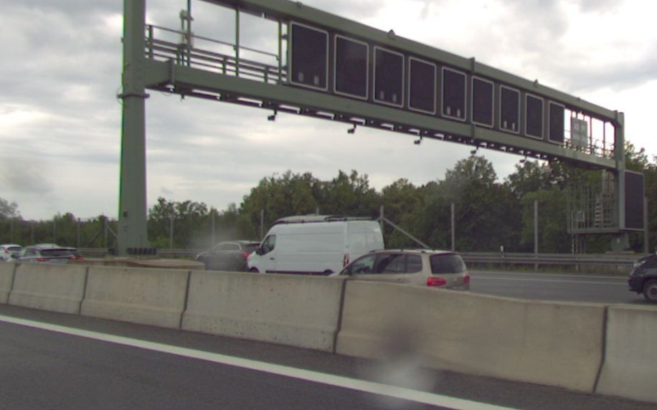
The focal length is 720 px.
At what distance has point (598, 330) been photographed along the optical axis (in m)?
6.40

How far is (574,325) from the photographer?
6.61 meters

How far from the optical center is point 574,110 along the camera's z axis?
33380 mm

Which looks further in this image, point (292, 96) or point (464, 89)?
point (464, 89)

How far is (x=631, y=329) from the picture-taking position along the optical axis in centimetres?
621

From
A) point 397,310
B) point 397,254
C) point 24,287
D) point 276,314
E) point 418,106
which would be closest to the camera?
point 397,310

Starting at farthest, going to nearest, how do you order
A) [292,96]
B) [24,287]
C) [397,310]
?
[292,96] > [24,287] > [397,310]

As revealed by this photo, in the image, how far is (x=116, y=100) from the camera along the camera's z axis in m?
18.0

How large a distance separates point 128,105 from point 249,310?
30.3ft

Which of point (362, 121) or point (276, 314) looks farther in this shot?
point (362, 121)

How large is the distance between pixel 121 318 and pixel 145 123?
6.64 meters

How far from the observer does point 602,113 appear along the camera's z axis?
3501cm

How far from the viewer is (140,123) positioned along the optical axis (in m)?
17.9

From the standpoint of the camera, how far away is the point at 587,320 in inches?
257

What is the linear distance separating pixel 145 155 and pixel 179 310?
7284 millimetres

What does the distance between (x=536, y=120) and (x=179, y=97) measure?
54.1 ft

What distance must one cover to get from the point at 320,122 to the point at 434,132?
4277mm

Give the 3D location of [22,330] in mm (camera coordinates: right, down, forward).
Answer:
(-4850, 1970, 12051)

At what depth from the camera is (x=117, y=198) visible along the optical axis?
18.1 meters

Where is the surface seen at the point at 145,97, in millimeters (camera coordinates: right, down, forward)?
(-4339, -2508, 17974)

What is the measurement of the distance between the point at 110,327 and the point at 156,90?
926 centimetres

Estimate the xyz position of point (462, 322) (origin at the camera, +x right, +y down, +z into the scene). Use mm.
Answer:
(1446, 1230, 7560)

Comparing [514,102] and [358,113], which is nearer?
[358,113]
